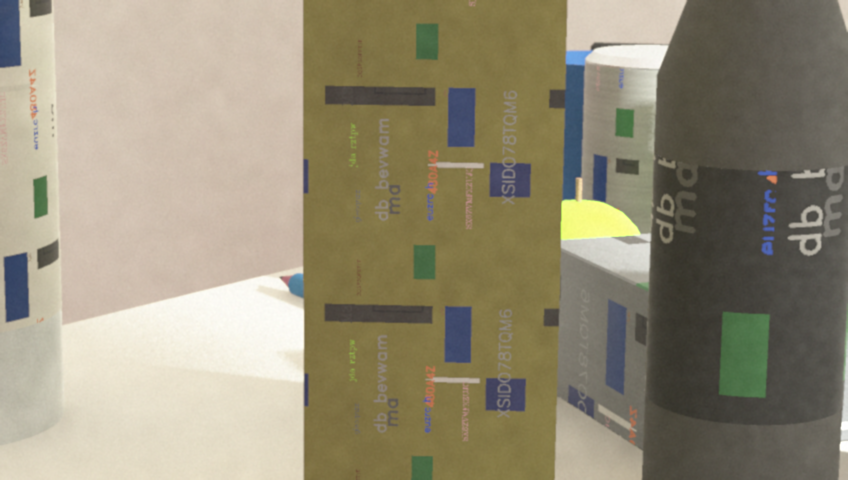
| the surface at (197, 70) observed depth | 411 cm. |
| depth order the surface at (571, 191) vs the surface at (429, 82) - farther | The surface at (571, 191). |
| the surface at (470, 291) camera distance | 49 cm. |
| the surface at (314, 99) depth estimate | 48 cm. |
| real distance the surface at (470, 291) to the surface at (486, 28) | 7 cm. |
